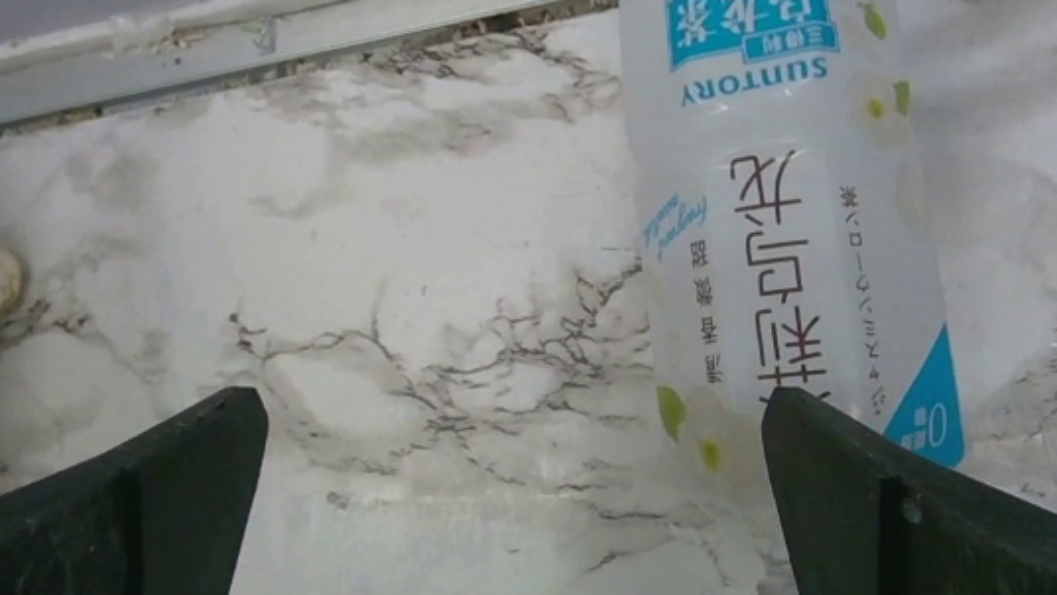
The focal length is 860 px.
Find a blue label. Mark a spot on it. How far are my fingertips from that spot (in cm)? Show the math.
Where the fingertips would meet: at (508, 404), depth ≈ 14.9 cm
Blue label: at (752, 16), depth ≈ 17.1 cm
Ahead = object depth − fingertip depth = 17.1 − 14.9 = 2.2 cm
Right of the fingertips ≈ 4.8 cm
Down from the fingertips ≈ -7.5 cm
Distance = √(ahead² + right² + down²) = √(2.2² + 4.8² + (-7.5)²) = 9.2 cm
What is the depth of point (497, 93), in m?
0.258
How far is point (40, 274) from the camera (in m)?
0.311
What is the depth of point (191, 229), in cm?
29.0
